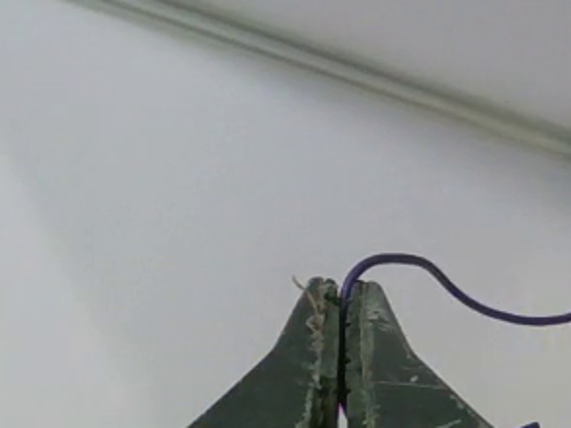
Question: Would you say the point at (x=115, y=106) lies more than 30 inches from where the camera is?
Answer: yep

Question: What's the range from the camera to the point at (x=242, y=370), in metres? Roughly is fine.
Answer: 0.10 metres.

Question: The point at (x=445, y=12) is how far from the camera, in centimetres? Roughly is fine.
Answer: 93 centimetres, roughly.

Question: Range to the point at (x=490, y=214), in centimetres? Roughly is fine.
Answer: Maybe 100 centimetres.

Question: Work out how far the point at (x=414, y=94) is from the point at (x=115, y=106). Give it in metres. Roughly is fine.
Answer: Around 0.36 metres, point to point.

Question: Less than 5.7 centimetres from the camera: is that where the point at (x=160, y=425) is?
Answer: nope

